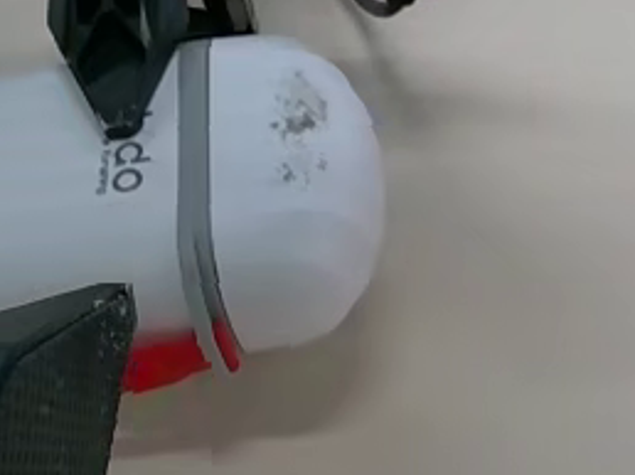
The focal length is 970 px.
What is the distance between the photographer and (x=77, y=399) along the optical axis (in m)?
0.086

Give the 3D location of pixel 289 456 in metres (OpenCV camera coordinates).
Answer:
(-0.005, 0.043, 0.188)

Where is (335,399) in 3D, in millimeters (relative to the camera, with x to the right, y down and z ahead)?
(4, 34, 201)

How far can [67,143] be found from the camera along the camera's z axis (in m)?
0.187

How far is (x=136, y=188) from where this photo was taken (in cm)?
17.9

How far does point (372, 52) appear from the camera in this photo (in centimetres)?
32.2

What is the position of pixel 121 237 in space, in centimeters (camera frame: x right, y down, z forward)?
(-3.5, 0.0, 17.7)

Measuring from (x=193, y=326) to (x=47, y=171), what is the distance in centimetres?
4.0

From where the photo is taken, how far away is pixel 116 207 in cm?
17.8

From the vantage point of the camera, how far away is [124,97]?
7.36 inches

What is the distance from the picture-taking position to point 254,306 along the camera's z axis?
0.179 metres

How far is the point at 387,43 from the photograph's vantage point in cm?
33.0

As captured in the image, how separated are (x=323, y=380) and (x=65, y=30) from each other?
89 mm

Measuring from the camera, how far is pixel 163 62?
19.4 centimetres

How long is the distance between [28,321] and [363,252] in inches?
4.30

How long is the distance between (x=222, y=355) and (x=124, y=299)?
0.267 ft
